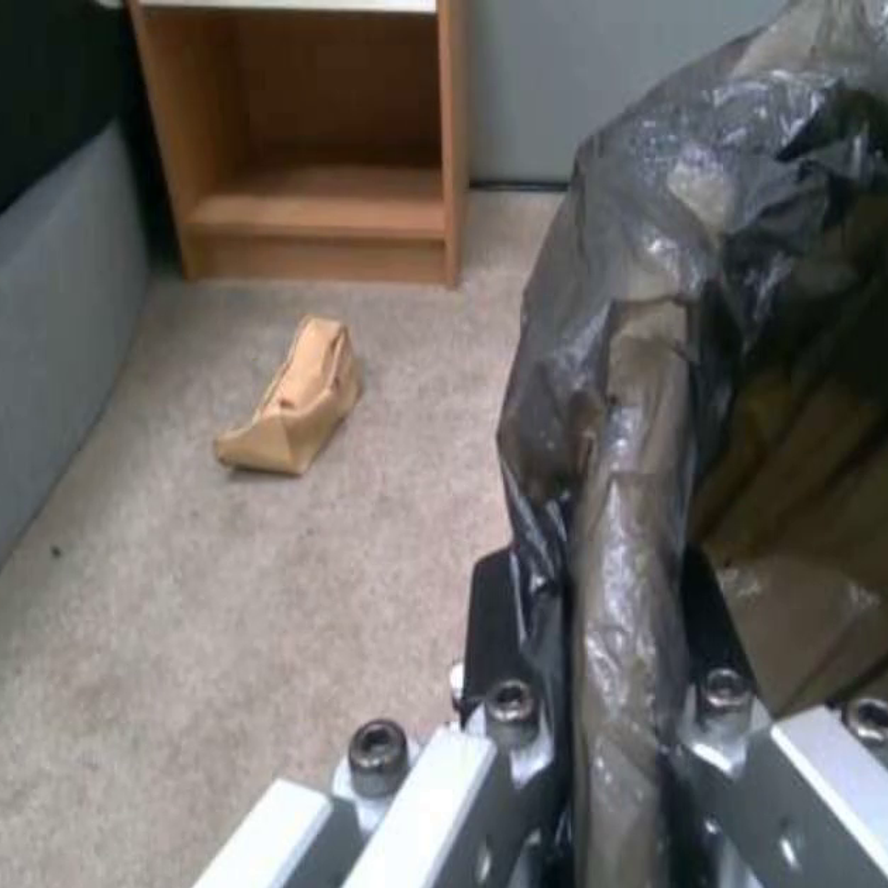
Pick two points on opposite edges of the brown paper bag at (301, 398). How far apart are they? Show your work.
True span ≈ 17.1 cm
Edge pixels: (251, 468), (348, 335)
Apparent span = sqrt((348 - 251)^2 + (468 - 335)^2) = 165 px
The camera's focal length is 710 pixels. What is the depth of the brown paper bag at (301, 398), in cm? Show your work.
Distance = focal length * true span / apparent span = 710 * 17.1 / 165 = 73.6 cm
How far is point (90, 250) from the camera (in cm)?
76.7
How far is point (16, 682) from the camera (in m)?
0.541
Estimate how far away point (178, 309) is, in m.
0.924
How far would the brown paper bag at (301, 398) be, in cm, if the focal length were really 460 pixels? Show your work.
Distance = focal length * true span / apparent span = 460 * 17.1 / 165 = 47.7 cm
